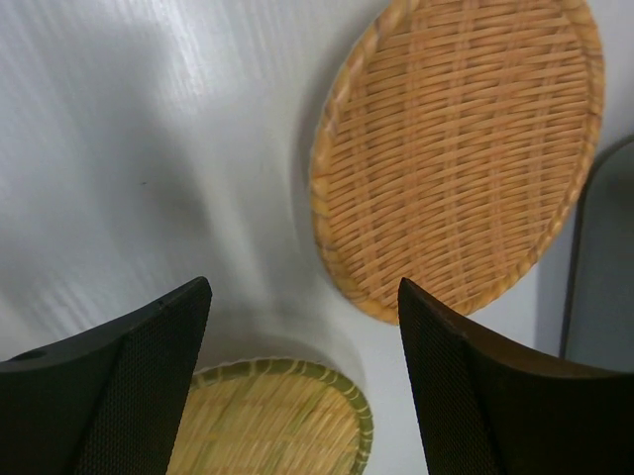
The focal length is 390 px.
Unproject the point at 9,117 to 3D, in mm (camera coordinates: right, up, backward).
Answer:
(-100, 40, -125)

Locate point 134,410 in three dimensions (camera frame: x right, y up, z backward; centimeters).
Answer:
(-4.2, -3.9, -8.9)

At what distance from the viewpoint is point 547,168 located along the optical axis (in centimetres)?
21.7

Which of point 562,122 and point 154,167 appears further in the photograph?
point 562,122

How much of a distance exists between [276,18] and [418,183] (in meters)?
0.096

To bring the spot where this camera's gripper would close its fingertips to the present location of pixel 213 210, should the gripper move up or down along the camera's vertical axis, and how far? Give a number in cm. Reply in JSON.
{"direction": "up", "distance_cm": 3.0}

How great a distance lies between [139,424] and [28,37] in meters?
0.120

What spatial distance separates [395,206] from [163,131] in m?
0.107

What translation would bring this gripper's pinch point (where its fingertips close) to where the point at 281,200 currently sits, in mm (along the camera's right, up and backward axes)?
(-10, 35, -27)

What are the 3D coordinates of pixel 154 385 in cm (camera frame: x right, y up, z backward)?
(-4.2, -3.7, -10.0)

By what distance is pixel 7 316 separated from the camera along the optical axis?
146 mm

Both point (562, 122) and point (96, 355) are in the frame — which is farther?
point (562, 122)

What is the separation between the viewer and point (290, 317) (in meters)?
0.203

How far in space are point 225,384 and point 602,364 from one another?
29.4 centimetres

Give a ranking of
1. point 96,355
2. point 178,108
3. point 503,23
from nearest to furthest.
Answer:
point 96,355 < point 178,108 < point 503,23

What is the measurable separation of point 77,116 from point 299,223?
0.097m

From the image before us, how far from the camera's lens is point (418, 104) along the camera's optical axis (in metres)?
0.170

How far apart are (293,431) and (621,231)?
0.238 m

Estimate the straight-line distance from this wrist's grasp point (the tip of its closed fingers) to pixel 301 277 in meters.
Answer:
0.047

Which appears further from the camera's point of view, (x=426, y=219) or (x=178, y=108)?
(x=426, y=219)

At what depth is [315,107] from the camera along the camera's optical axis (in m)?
0.166

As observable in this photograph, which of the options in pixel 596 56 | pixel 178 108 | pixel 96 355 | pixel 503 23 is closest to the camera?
pixel 96 355

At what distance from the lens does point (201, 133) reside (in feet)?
0.496

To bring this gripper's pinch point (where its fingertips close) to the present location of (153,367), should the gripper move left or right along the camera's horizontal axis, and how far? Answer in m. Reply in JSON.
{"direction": "left", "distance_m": 0.036}

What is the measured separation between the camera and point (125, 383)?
8.5 cm

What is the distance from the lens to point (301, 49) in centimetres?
15.5

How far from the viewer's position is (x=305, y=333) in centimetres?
21.2
